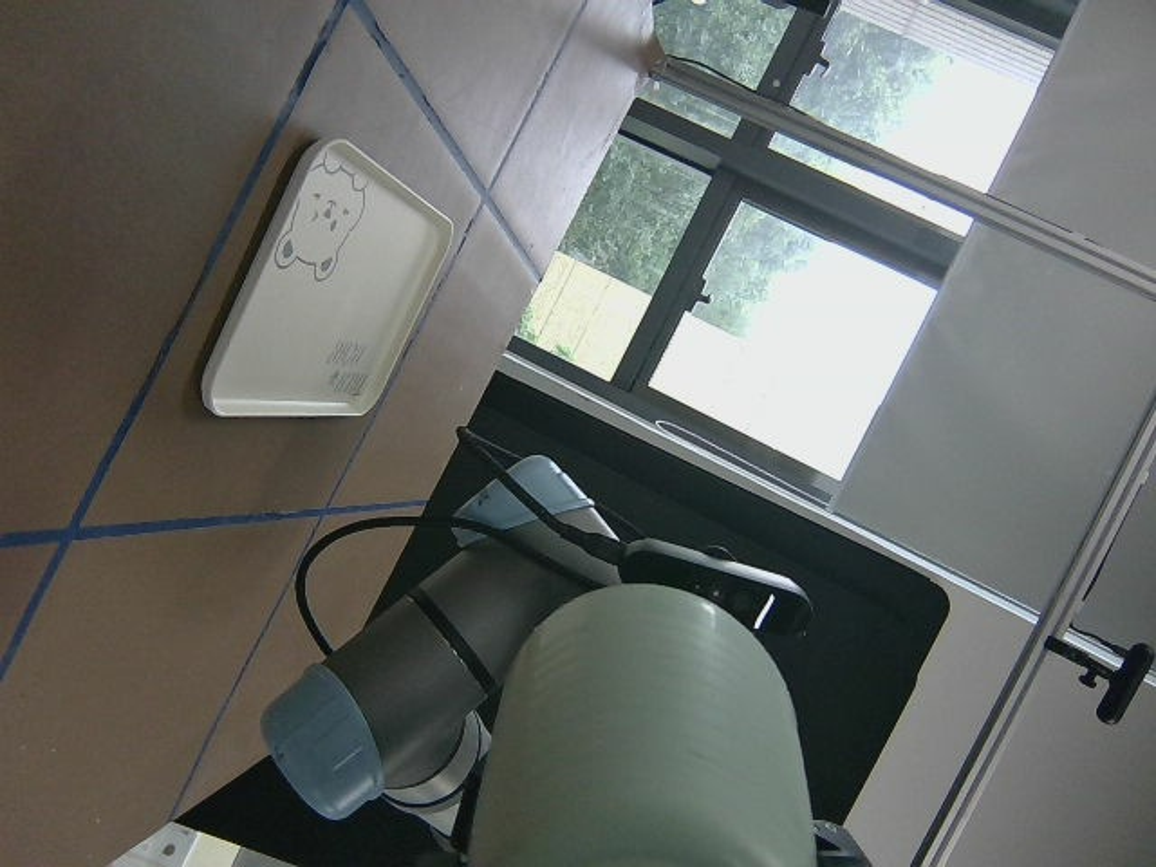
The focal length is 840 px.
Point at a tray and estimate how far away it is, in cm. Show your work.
Position in the image: (335, 289)
Edge pixels: (279, 414), (388, 174)
Span in pixels = √((388 - 279)² + (414 - 174)²) = 264 px
Actual span ≈ 22.0 cm
Depth = focal length · actual span / span in pixels = 840 · 22.0 / 264 = 70.0 cm
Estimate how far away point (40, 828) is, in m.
0.680
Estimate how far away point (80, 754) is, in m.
0.684
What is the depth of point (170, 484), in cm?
62.1
